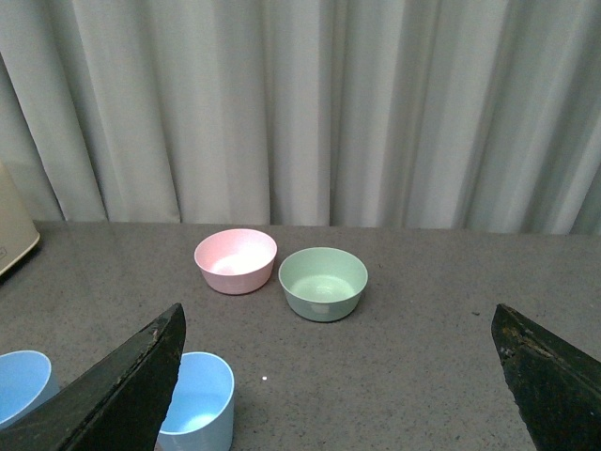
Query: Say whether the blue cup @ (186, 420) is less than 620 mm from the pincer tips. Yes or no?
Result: Yes
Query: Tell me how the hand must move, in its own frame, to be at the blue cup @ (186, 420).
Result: 121 mm to the left, 274 mm down, 145 mm forward
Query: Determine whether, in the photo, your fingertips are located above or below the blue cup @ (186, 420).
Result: Above
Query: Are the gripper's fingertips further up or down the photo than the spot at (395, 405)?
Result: Up
